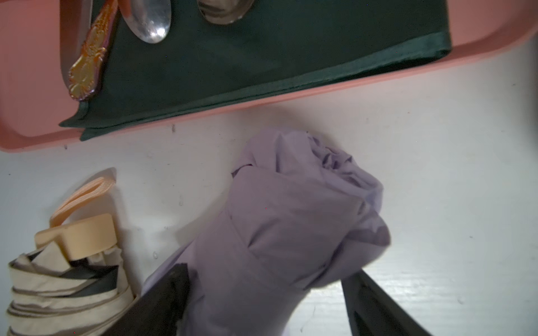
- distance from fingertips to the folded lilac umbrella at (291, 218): 1.6 in
